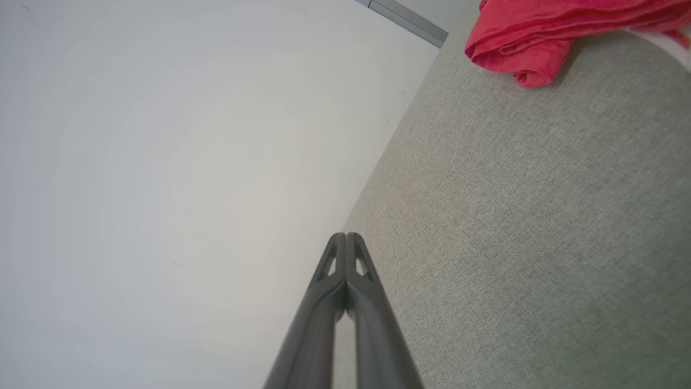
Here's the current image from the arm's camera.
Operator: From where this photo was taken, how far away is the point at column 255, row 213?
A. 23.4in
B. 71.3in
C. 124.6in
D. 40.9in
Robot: A.
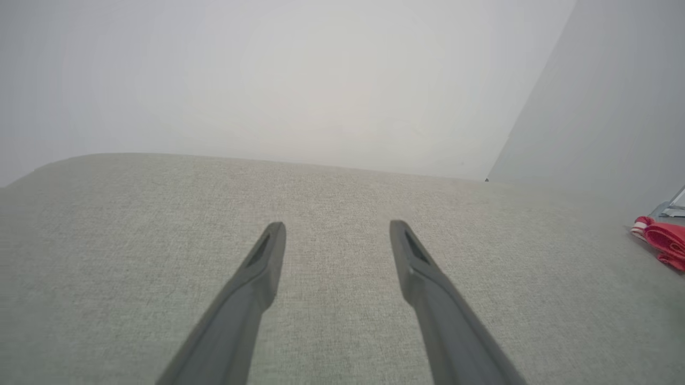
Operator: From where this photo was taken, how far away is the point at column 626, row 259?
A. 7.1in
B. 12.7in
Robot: B.
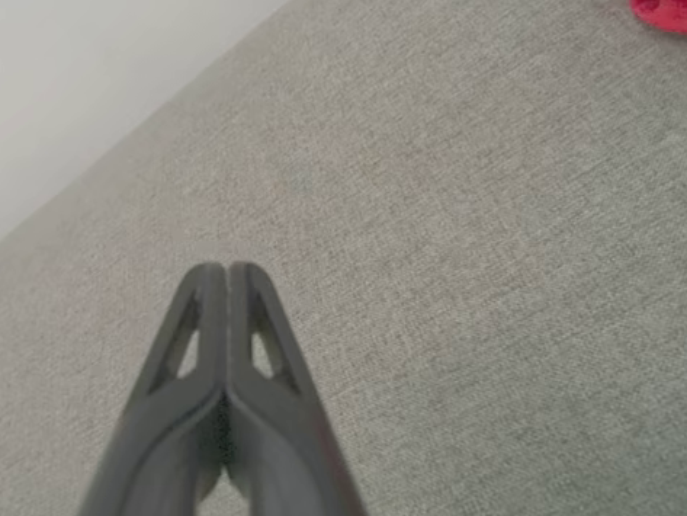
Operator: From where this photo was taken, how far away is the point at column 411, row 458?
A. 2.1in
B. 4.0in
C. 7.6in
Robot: C.
